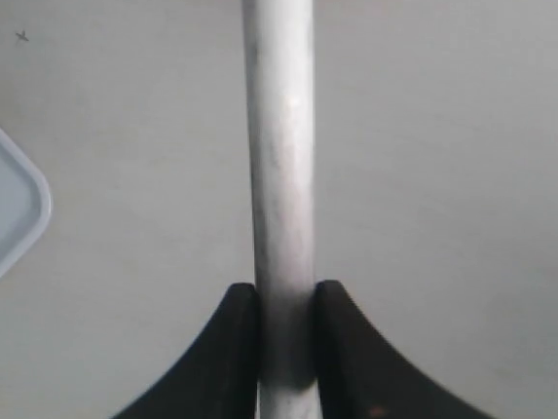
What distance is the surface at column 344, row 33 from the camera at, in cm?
roughly 27.9 cm
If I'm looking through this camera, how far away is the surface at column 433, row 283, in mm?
roughly 296 mm
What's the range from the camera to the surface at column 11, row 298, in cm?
roughly 32.4 cm
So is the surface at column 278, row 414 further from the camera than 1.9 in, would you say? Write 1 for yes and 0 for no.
1
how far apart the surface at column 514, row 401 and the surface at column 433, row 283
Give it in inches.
roughly 3.5 in
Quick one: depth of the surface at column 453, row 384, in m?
roughly 0.304 m
